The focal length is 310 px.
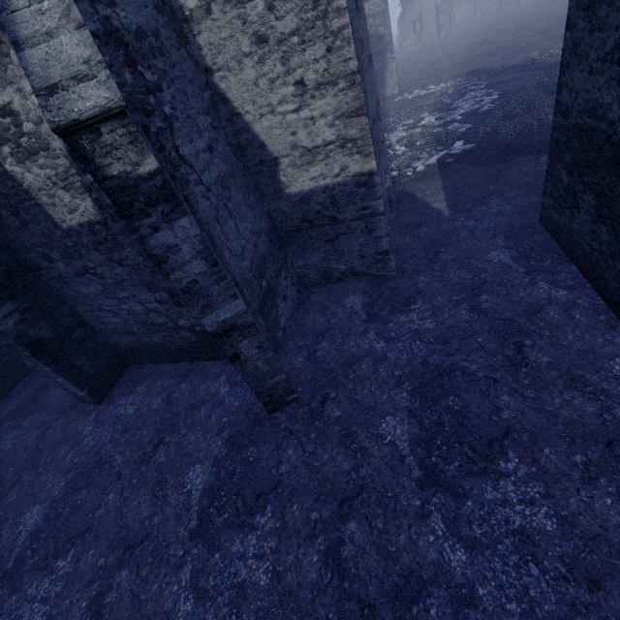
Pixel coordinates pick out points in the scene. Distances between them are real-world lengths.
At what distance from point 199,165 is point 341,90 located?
2.73 m

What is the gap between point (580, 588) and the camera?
2951mm

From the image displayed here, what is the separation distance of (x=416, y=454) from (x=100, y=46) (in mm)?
6414

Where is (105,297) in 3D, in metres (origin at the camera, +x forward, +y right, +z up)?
(6.55, -4.33, 0.26)

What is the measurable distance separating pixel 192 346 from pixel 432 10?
70744 mm

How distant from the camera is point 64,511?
547 centimetres

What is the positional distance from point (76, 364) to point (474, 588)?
814 cm

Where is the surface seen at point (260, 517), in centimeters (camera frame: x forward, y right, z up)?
(435, -70, -292)

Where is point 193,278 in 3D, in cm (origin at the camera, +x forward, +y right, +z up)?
(398, -150, 40)

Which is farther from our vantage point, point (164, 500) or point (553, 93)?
point (553, 93)

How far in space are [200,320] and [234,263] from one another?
1.57 m

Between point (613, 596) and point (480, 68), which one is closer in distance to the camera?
point (613, 596)

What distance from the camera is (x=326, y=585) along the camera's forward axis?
356cm

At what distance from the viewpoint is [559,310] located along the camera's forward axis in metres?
5.33

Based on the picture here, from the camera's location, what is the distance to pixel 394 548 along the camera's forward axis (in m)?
3.62

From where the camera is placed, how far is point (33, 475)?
251 inches

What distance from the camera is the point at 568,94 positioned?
537 cm

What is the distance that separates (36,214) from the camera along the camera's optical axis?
212 inches

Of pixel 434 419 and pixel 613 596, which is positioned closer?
pixel 613 596

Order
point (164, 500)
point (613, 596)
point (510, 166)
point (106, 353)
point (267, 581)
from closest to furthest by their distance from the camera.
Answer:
point (613, 596), point (267, 581), point (164, 500), point (106, 353), point (510, 166)

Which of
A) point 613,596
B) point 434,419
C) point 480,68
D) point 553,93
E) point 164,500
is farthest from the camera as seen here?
point 480,68

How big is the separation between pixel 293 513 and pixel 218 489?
1351 millimetres

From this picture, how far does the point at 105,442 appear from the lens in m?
6.44
